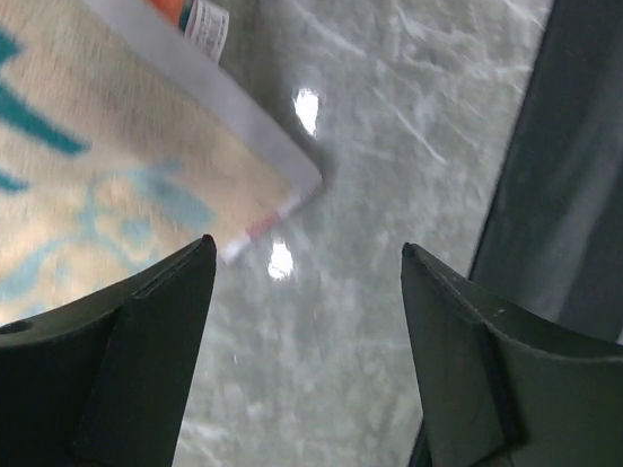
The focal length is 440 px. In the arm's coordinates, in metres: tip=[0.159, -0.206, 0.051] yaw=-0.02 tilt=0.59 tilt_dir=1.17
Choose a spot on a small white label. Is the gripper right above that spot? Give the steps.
Small white label: at (205, 23)
Where the gripper would land: (286, 204)
Error right in the picture ≈ -0.028 m
Error up in the picture ≈ 0.073 m
Picture right, in the arm's axes = (cos(yaw), sin(yaw)) = (cos(-0.02), sin(-0.02)) = (1.000, -0.020)
Picture up, in the arm's axes = (-sin(yaw), cos(yaw)) = (0.020, 1.000)
Move = error right · picture right + error up · picture up = -0.028 · (1.000, -0.020) + 0.073 · (0.020, 1.000) = (-0.027, 0.074) m
New position = tip + move = (0.159, -0.206) + (-0.027, 0.074) = (0.132, -0.132) m
Length of the move = √((-0.027)² + 0.074²) = 0.079 m
Lined up (within 0.02 m)? 0.079 ≥ 0.02, so no
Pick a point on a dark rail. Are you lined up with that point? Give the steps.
Dark rail: at (576, 150)
Where the gripper would land: (286, 204)
Error right in the picture ≈ 0.148 m
Error up in the picture ≈ 0.017 m
Picture right, in the arm's axes = (cos(yaw), sin(yaw)) = (cos(-0.02), sin(-0.02)) = (1.000, -0.020)
Picture up, in the arm's axes = (-sin(yaw), cos(yaw)) = (0.020, 1.000)
Move = error right · picture right + error up · picture up = 0.148 · (1.000, -0.020) + 0.017 · (0.020, 1.000) = (0.148, 0.014) m
New position = tip + move = (0.159, -0.206) + (0.148, 0.014) = (0.307, -0.192) m
Length of the move = √(0.148² + 0.014²) = 0.149 m
Lined up (within 0.02 m)? 0.149 ≥ 0.02, so no
